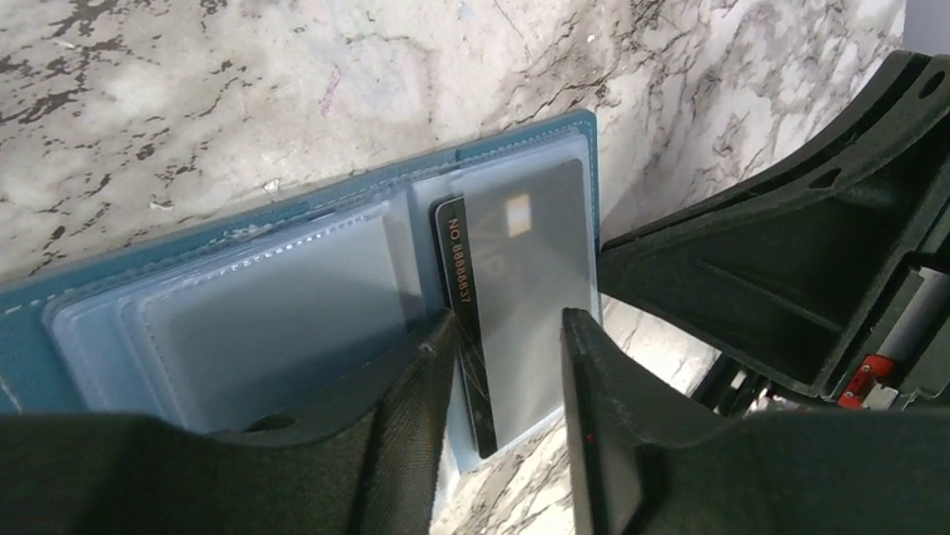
The along-axis distance from the fingertips to the dark grey card at <526, 258> works out to 2.5 cm.
To line the gripper up with the dark grey card at <526, 258>, it needs to move 0.5 cm to the right.
